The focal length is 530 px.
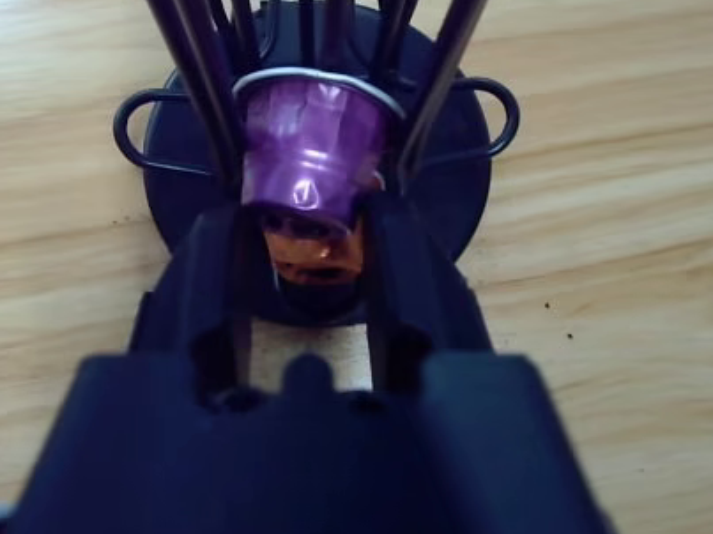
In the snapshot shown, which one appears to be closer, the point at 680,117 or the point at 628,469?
the point at 628,469

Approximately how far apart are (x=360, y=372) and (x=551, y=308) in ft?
0.209

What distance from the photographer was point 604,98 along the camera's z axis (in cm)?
18.9

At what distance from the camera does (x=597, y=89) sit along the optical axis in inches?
7.47

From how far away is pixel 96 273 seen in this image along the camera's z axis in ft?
0.521

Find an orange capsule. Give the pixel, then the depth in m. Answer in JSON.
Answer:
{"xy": [317, 234], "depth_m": 0.105}

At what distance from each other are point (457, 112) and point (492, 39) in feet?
0.127

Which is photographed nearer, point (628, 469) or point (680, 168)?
point (628, 469)

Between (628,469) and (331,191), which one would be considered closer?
(331,191)

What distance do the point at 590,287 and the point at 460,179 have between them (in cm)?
5.4

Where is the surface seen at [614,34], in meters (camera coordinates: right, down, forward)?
(0.093, -0.085, 0.195)

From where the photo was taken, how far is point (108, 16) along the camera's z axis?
175 mm

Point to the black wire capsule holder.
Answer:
[448, 145]

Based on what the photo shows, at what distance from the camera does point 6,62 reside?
168mm

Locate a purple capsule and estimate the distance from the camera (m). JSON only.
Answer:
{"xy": [317, 138], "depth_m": 0.100}

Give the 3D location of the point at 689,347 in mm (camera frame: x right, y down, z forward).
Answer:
(103, 25, 176)

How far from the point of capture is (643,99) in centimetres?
19.1

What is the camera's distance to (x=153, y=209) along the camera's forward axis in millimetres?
159

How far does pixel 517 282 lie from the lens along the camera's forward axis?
173mm
